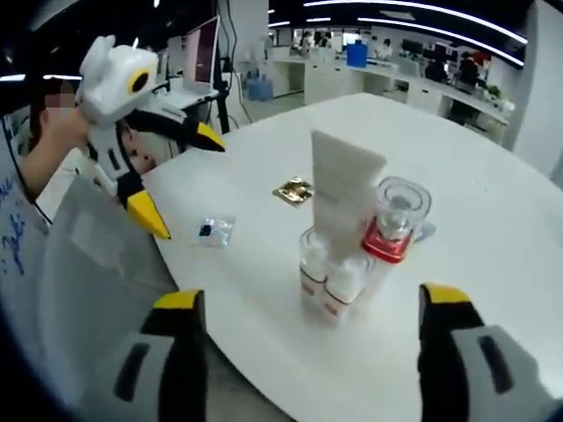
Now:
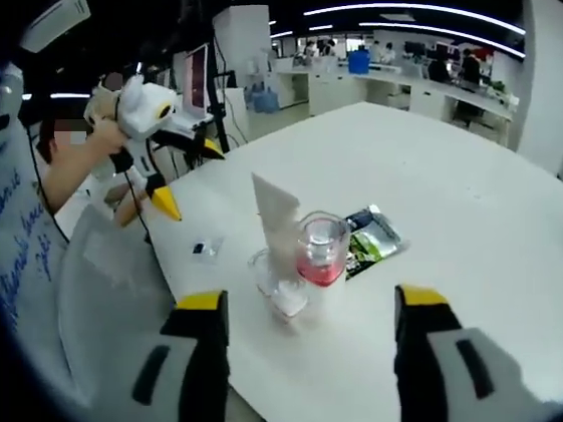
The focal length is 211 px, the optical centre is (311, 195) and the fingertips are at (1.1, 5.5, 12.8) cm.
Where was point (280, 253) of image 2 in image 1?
[338, 228]
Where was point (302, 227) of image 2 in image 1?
[381, 192]
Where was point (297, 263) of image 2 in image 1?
[363, 236]
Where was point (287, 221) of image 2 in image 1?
[362, 186]
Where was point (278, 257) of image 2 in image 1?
[330, 233]
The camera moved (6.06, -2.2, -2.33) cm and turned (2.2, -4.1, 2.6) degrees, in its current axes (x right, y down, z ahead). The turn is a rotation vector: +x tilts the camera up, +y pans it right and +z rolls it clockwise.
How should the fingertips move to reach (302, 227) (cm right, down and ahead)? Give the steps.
In image 1: (381, 192)
Lens distortion: small
Corrected for the turn = (381, 192) rotated by (-2.2, 4.1, -2.6) degrees = (398, 197)
Shift in x = 398 - 302 = 96 px
Pixels from centre = 398 - 311 = 87 px
Depth = (focal length · move right - pixels from centre · move ahead) / shift = (211 · 6.06 - 87 · (-2.33)) / 96 = (1278.66 - (-202.71)) / 96 = 1481.37 / 96 = 15.4 cm
Right of the camera = (x - centre x) · depth / focal length = (302 - 311) · 15.4 / 211 = -0.7 cm
Down from the camera = (y - centre y) · depth / focal length = (227 - 195) · 15.4 / 211 = 2.3 cm
Offset = (right, down, depth) - fingertips = (-0.7, 2.3, 15.4) - (1.1, 5.5, 12.8) = (-1.8, -3.2, 2.6) cm
Would the fingertips close on that exact spot? no
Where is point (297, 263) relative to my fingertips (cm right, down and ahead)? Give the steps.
In image 1: (363, 236)
Lens distortion: small
Corrected for the turn = (363, 236) rotated by (-2.2, 4.1, -2.6) degrees = (382, 243)
Shift in x = 382 - 297 = 85 px
Pixels from centre = 382 - 311 = 71 px
Depth = (focal length · move right - pixels from centre · move ahead) / shift = (211 · 6.06 - 71 · (-2.33)) / 85 = (1278.66 - (-165.43)) / 85 = 1444.09 / 85 = 17.0 cm
Right of the camera ≈ -1.2 cm
Down from the camera ≈ 5.6 cm
Offset = (right, down, depth) - fingertips = (-1.2, 5.6, 17.0) - (1.1, 5.5, 12.8) = (-2.3, 0.1, 4.2) cm
Would the fingertips close on that exact spot? no
